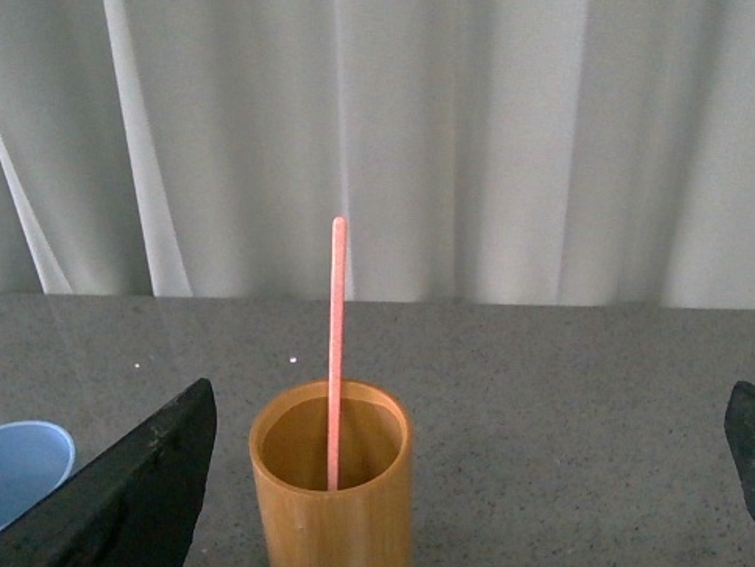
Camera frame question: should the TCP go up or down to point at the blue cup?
down
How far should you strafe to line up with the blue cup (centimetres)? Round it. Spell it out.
left twenty-four centimetres
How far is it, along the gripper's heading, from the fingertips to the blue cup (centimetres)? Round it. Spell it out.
seventeen centimetres
